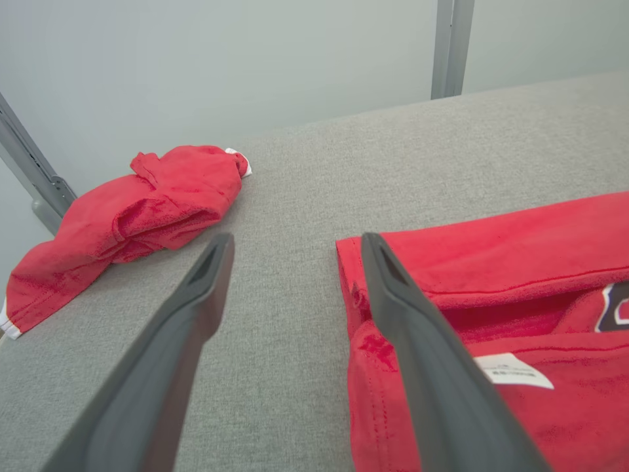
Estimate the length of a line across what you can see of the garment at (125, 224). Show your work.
Physical size ≈ 25.5 cm
Opposite edges: (2, 309), (233, 150)
Size in the image = √((233 − 2)² + (309 − 150)²) = 280 px
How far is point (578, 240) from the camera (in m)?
0.190
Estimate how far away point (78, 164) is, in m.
0.835
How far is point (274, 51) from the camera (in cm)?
67.8
